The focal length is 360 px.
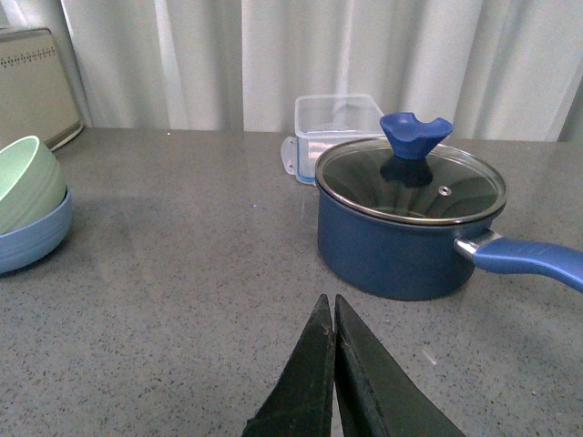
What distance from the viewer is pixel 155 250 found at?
382mm

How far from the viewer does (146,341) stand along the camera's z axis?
0.28 metres

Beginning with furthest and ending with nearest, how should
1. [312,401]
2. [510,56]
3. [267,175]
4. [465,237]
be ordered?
[510,56] → [267,175] → [465,237] → [312,401]

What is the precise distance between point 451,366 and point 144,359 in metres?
0.23

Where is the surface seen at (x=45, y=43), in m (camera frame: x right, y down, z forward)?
(-0.405, -0.295, 0.590)

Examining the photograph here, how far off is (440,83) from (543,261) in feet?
1.63

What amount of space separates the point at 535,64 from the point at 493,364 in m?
0.57

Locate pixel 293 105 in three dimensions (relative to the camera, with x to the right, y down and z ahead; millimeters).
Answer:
(4, -224, 688)

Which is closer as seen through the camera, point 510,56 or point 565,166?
point 565,166

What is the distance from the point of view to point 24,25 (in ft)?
2.03

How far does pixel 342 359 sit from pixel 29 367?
0.28 meters

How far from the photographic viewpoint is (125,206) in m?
0.46

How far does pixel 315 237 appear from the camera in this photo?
40.4cm

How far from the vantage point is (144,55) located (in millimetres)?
657

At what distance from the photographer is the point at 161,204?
0.47 metres

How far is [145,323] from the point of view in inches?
11.69

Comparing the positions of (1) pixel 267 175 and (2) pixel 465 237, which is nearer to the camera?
(2) pixel 465 237
